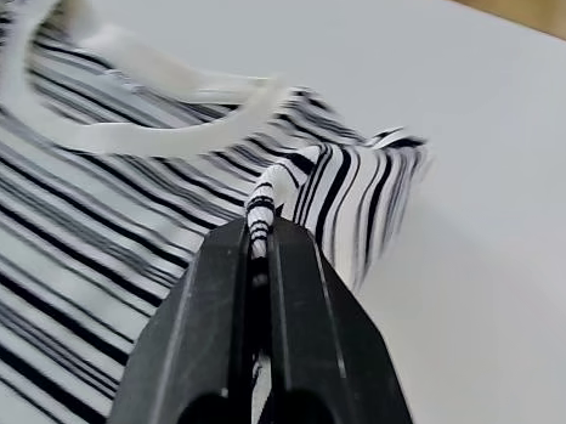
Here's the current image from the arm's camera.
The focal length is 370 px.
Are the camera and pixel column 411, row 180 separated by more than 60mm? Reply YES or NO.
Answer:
YES
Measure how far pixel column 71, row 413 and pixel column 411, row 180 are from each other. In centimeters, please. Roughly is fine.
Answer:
14
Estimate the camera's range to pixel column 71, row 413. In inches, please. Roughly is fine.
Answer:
4
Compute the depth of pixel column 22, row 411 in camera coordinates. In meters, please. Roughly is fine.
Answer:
0.11
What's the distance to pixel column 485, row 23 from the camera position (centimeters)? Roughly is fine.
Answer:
32
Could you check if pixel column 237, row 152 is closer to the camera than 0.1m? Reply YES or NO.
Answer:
NO
